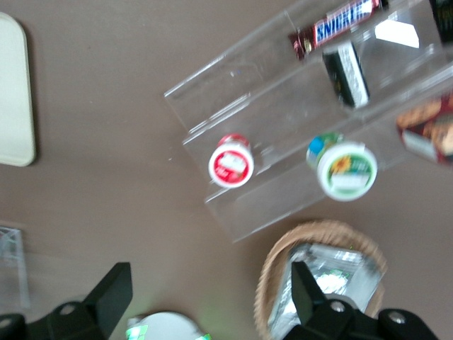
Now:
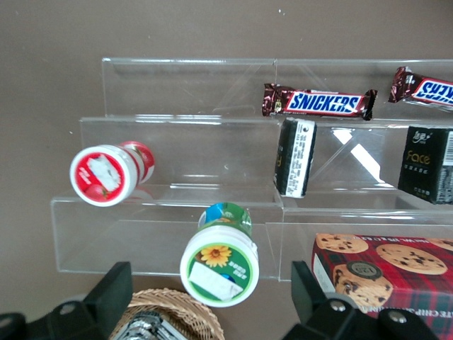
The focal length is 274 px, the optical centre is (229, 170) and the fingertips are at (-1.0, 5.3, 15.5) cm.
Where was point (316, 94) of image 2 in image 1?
[332, 17]
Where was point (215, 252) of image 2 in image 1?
[340, 163]
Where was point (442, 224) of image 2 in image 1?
out of view
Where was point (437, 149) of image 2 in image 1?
out of view
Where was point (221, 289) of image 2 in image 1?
[355, 183]
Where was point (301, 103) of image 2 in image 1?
[324, 32]
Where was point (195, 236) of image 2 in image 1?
[320, 162]
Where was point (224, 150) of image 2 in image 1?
[289, 103]
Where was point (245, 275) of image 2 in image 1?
[366, 167]
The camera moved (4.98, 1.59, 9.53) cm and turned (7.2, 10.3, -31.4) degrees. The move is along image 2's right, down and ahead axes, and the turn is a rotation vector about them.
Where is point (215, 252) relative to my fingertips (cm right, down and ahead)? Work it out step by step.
Match in image 1: (340, 163)
Lens distortion: small
Without the rotation = (340, 163) rotated by (-7.2, -10.3, 31.4) degrees = (269, 240)
Disparity in x = 269 - 215 = 54 px
Pixels from centre = 269 - 229 = 40 px
Depth = (focal length * move right - pixels from centre * move ahead) / disparity = (274 * 4.98 - 40 * 9.53) / 54 = (1364.52 - 381.2) / 54 = 983.32 / 54 = 18.2 cm
Right of the camera = (x - centre x) * depth / focal length = (215 - 229) * 18.2 / 274 = -0.9 cm
Down from the camera = (y - centre y) * depth / focal length = (252 - 170) * 18.2 / 274 = 5.4 cm
Offset = (right, down, depth) - fingertips = (-0.9, 5.4, 18.2) - (-1.0, 5.3, 15.5) = (0.1, 0.1, 2.7) cm
If I closed now, would that point be between the fingertips? no
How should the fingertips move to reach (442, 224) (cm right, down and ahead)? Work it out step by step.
Match in image 1: out of view, so can't triangulate
Estimated depth ≈ 26.5 cm
Right of the camera ≈ 20.8 cm
Down from the camera ≈ 5.3 cm
Offset = (right, down, depth) - fingertips = (20.8, 5.3, 26.5) - (-1.0, 5.3, 15.5) = (21.8, 0.0, 11.0) cm
If I closed now, would that point be between the fingertips? no
